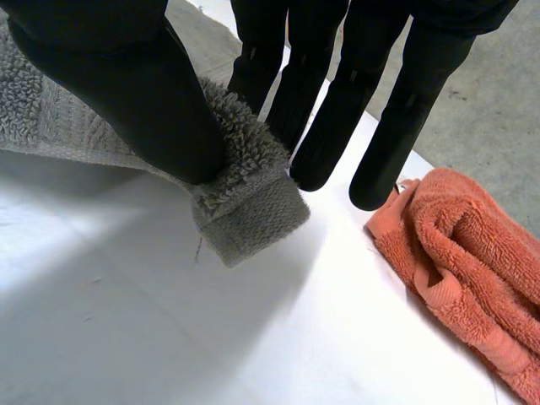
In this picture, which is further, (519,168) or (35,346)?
(519,168)

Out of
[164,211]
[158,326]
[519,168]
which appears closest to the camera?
[158,326]

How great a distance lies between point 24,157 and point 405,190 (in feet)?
1.039

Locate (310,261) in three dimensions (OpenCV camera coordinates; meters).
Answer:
(0.027, 0.039, 0.209)

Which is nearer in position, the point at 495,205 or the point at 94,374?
the point at 94,374

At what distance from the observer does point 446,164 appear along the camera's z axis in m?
0.573

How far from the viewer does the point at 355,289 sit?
21.4 centimetres

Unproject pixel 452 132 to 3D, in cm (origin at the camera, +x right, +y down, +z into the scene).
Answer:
(30.9, -11.1, 55.0)

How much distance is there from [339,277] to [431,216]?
0.260 ft

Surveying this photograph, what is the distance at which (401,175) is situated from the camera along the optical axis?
0.433 meters

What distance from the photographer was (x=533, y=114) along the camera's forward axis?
49.6 cm

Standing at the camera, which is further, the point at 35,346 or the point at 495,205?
the point at 495,205

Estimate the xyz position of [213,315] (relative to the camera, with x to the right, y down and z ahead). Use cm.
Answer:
(-2.4, 5.2, 14.7)

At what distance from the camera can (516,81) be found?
1.606 ft

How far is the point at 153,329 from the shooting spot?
129 millimetres

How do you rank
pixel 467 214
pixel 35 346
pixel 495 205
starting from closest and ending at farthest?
pixel 35 346
pixel 467 214
pixel 495 205

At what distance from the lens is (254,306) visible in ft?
0.535

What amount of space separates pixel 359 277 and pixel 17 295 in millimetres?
187

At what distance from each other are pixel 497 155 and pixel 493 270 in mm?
407

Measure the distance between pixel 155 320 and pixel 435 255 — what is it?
18.7cm

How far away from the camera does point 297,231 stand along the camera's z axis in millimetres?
223

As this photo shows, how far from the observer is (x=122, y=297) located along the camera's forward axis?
0.432 ft

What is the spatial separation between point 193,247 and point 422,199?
0.586 ft
